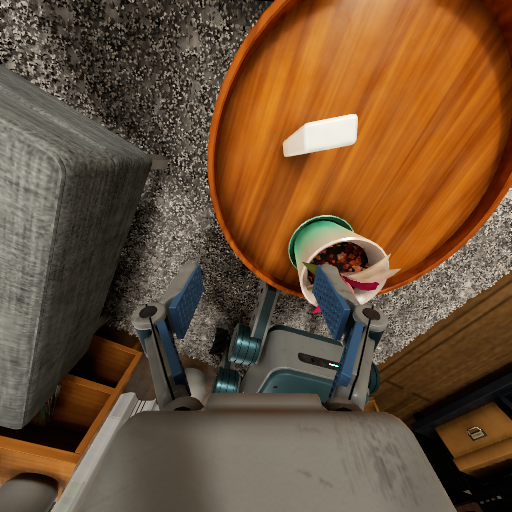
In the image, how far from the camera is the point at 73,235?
0.994 feet

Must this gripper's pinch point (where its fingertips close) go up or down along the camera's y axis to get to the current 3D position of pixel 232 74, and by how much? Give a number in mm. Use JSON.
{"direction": "up", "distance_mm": 244}

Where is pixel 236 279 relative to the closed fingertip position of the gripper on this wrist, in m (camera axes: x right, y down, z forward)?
(-0.077, 0.072, 0.609)

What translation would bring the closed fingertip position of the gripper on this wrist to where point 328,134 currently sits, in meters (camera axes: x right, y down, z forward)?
(0.057, -0.118, 0.022)

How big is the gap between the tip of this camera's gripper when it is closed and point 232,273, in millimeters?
612

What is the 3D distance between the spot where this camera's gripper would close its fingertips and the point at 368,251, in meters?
0.195

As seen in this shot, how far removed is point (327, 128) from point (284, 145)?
12.9 cm

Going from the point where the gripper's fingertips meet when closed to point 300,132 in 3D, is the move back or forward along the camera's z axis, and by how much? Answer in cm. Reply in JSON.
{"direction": "forward", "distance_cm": 3.2}

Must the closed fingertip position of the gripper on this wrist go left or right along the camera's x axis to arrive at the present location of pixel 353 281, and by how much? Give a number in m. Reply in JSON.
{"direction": "right", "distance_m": 0.131}

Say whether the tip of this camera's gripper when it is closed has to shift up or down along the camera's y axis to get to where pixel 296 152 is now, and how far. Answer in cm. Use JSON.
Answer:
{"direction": "up", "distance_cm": 12.6}

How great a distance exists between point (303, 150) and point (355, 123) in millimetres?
43

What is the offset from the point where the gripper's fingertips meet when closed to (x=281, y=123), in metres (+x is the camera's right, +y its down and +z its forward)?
(0.035, -0.211, 0.143)

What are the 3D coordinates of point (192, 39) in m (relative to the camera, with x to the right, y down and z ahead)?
(-0.152, -0.519, 0.460)

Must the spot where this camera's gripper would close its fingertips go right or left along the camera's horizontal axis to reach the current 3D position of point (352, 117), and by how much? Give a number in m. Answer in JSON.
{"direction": "right", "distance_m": 0.075}

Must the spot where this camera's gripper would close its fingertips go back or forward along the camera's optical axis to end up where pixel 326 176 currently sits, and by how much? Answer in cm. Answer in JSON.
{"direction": "forward", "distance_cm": 17.4}

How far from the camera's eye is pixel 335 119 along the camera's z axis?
0.501 feet

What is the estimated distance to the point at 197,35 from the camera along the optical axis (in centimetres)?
45.4

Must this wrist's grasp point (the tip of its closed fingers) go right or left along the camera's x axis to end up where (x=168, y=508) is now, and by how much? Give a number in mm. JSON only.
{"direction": "left", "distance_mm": 17}

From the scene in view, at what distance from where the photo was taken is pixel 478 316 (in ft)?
2.754

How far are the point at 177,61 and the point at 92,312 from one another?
718mm
